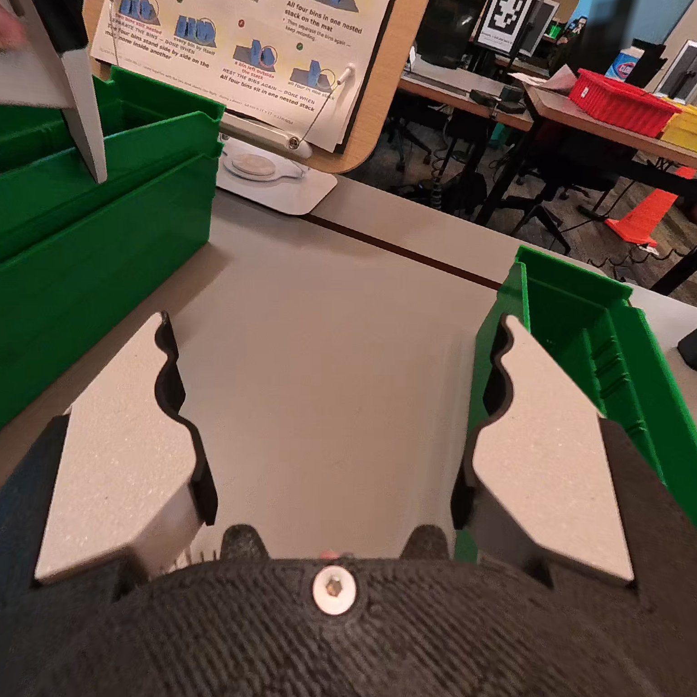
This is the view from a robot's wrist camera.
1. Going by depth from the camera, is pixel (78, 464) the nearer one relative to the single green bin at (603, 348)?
Yep.
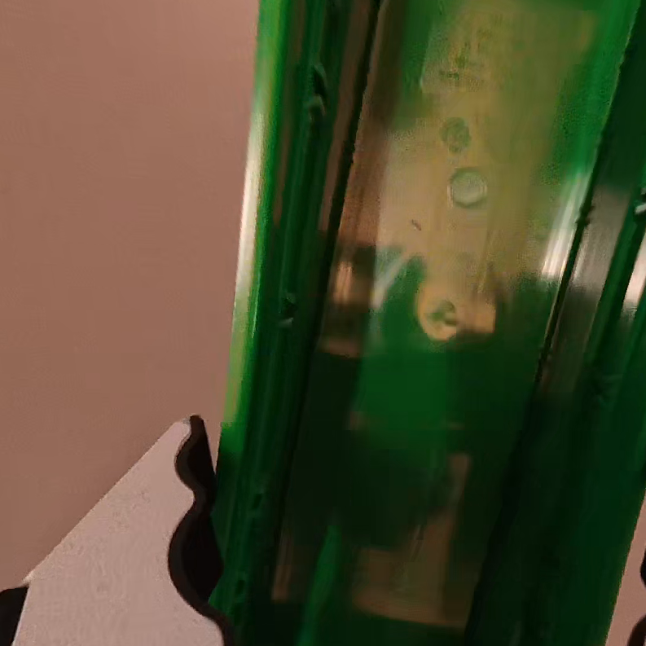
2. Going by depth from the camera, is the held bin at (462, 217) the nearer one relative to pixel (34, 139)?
Yep.
